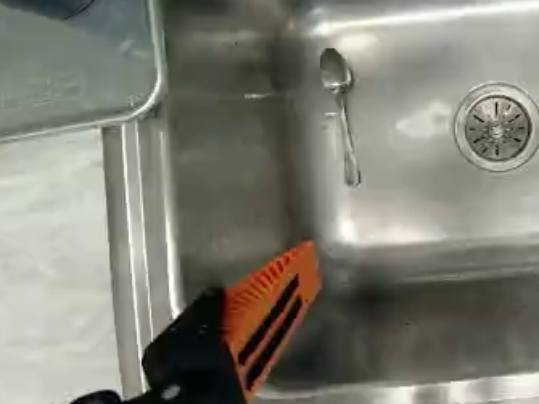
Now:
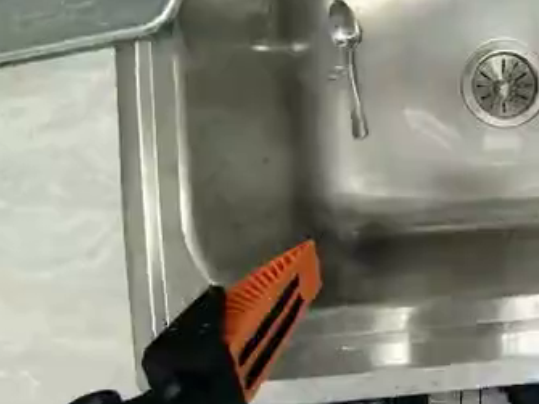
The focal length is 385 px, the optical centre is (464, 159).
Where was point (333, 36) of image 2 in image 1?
[325, 83]
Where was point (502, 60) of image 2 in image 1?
[495, 103]
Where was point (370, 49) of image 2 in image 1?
[362, 95]
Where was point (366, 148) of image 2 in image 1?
[359, 196]
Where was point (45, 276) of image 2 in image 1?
[40, 355]
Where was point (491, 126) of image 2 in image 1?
[485, 170]
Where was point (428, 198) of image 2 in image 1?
[424, 247]
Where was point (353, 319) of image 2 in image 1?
[343, 400]
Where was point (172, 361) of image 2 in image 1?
on the gripper
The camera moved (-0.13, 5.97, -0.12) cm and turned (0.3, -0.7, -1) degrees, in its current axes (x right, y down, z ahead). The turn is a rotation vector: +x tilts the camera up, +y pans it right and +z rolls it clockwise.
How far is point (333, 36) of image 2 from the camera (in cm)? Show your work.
Same point in image 1: (325, 83)
Lens distortion: small
Corrected for the turn = (325, 83) rotated by (-0.3, 0.7, 1) degrees = (332, 83)
Shift in y = 83 − 36 = 47 px
Pixels from centre = 83 − 159 = -76 px
Depth = (focal length × move down − pixels from centre × move ahead) / shift = (385 × 5.97 − (-76) × (-0.12)) / 47 = (2298.45 − 9.12) / 47 = 2289.33 / 47 = 48.7 cm
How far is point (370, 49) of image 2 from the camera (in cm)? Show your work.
Same point in image 1: (362, 95)
Lens distortion: small
Corrected for the turn = (362, 95) rotated by (-0.3, 0.7, 1) degrees = (368, 96)
Shift in y = 96 − 49 = 47 px
Pixels from centre = 96 − 159 = -63 px
Depth = (focal length × move down − pixels from centre × move ahead) / shift = (385 × 5.97 − (-63) × (-0.12)) / 47 = (2298.45 − 7.56) / 47 = 2290.89 / 47 = 48.7 cm
